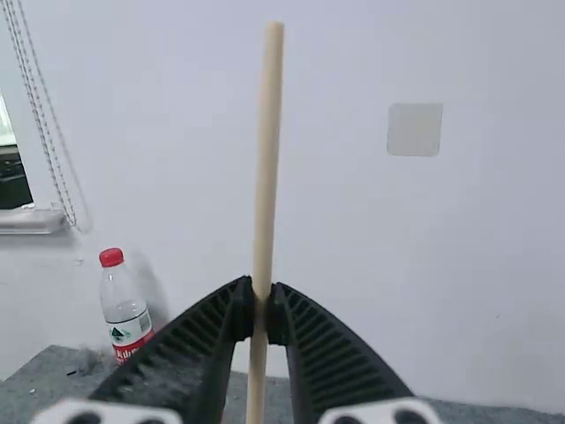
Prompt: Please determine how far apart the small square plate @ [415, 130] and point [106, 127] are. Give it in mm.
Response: 392 millimeters

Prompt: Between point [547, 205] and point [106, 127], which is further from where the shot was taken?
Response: point [106, 127]

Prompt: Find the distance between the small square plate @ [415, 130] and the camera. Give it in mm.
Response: 427 millimeters

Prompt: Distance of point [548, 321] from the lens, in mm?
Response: 457 millimeters

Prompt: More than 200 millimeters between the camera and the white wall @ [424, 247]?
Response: yes

